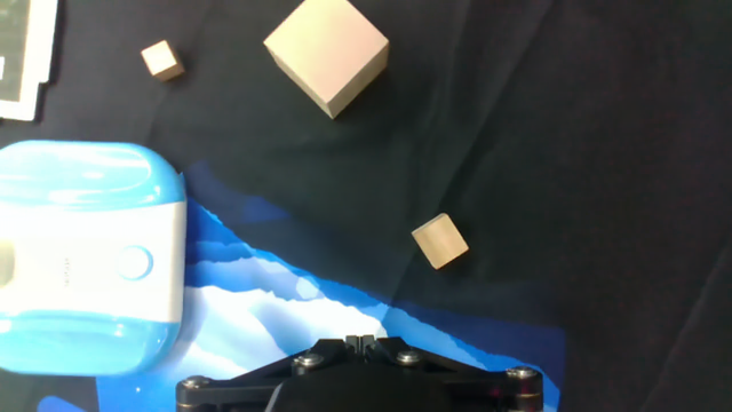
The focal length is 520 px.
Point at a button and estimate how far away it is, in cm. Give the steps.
Position in the image: (135, 258)
Edges: (118, 263), (151, 263)
Apparent size = 151 - 118 = 33 px
Physical size ≈ 2.3 cm
Distance = focal length * physical size / apparent size = 520 * 2.3 / 33 = 36.2 cm
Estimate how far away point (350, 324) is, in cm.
40.4
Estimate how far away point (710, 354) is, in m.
0.404
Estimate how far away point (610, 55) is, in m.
0.408
